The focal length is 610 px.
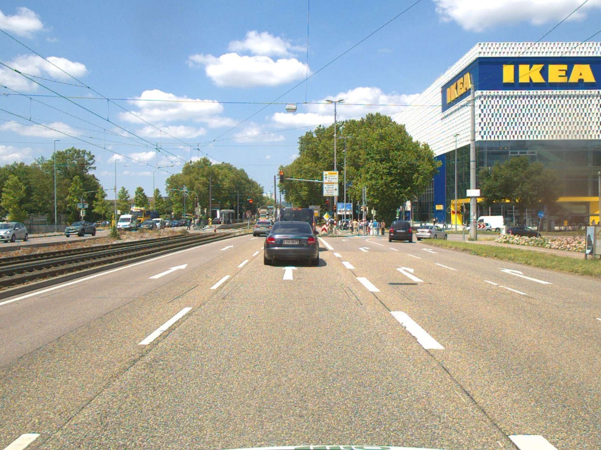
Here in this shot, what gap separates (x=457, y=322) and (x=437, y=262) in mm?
13478

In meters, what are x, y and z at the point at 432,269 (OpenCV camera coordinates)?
(4.15, 1.33, 18.93)

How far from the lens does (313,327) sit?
8515mm

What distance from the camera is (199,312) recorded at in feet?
32.8

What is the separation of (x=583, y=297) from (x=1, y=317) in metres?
10.8

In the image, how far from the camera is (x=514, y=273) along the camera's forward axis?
59.0 feet

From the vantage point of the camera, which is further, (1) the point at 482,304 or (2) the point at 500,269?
(2) the point at 500,269

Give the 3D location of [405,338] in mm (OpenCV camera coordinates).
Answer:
(1352, 1409, 7841)

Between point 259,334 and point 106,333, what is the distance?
200 cm

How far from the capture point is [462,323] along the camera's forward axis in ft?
29.7

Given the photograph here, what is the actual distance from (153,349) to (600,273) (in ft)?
47.1

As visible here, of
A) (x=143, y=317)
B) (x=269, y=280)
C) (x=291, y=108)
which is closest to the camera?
(x=143, y=317)

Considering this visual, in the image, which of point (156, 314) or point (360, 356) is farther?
point (156, 314)

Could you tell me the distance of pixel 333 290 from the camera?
43.6 feet

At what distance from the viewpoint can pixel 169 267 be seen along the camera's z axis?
18978 mm

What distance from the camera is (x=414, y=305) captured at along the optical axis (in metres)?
10.9

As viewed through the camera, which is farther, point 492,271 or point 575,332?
point 492,271

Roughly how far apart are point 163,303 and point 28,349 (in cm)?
386

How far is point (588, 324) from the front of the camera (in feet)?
30.0

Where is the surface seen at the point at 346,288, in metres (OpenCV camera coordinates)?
(1.03, 1.37, 13.75)

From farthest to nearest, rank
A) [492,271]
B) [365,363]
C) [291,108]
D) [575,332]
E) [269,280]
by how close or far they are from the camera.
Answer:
1. [291,108]
2. [492,271]
3. [269,280]
4. [575,332]
5. [365,363]

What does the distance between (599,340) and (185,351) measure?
5.31m

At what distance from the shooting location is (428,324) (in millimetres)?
8866
